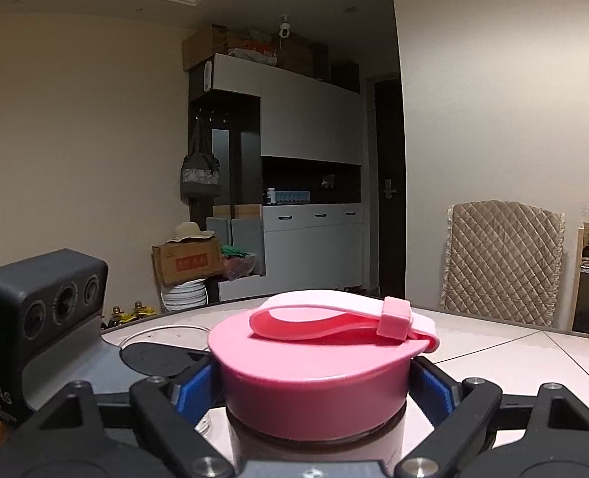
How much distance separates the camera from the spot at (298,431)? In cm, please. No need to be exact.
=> 10 cm
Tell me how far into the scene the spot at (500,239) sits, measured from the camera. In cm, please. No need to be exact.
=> 104 cm
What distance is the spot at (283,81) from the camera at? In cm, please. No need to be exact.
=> 252 cm
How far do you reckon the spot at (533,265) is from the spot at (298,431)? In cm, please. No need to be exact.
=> 114 cm
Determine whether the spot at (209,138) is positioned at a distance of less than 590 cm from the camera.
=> yes
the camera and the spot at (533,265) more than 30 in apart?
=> yes
